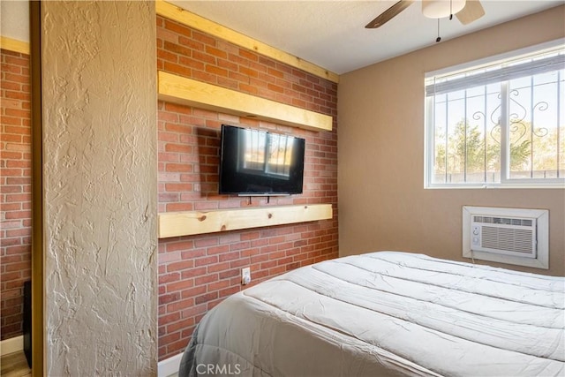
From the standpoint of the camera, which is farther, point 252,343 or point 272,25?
point 272,25

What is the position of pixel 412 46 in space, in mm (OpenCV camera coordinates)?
(1184, -1292, 2762)

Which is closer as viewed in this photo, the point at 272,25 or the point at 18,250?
the point at 18,250

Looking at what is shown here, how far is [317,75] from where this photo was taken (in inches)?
127

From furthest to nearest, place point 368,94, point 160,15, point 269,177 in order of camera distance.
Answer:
point 368,94, point 269,177, point 160,15

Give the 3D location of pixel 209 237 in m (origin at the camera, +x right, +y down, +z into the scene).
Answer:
(-0.56, 0.37, 2.34)

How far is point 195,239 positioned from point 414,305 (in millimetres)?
1558

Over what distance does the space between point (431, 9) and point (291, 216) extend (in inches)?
73.4

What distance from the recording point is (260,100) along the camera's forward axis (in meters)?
2.55

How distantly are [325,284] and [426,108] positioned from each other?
2.12m

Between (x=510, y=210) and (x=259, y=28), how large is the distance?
241cm

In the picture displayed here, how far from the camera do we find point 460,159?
105 inches

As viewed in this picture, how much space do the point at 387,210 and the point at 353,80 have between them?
4.79 ft

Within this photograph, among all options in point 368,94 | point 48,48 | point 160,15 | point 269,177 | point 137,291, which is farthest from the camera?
point 368,94

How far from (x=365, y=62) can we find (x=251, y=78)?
4.13ft

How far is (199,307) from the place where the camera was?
228 centimetres

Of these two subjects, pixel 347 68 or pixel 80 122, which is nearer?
pixel 80 122

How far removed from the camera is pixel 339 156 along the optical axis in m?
3.49

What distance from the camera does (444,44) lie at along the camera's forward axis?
2.70m

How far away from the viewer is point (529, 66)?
2299 mm

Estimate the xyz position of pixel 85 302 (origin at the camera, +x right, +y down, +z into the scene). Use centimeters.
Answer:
(-73, 42, 112)

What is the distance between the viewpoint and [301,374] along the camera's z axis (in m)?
1.03

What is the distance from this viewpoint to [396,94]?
9.82ft
